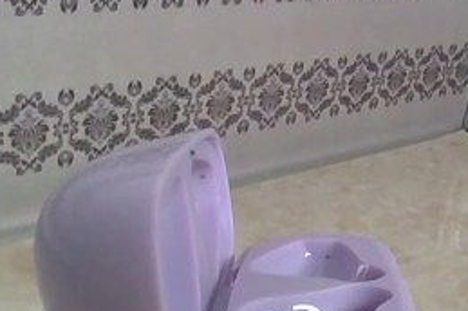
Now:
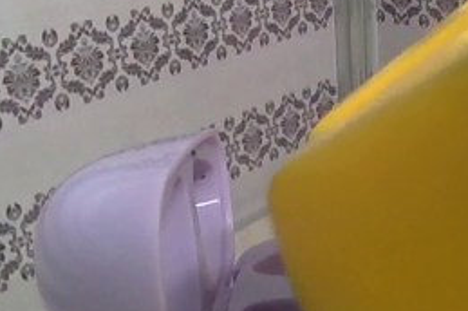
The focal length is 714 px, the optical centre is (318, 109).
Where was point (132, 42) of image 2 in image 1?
out of view
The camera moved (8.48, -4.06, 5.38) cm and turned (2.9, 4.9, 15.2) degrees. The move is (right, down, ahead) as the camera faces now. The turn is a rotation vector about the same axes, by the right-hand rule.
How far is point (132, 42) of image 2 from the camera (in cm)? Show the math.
In image 1: out of view, so can't triangulate
Estimated depth ≈ 63.7 cm
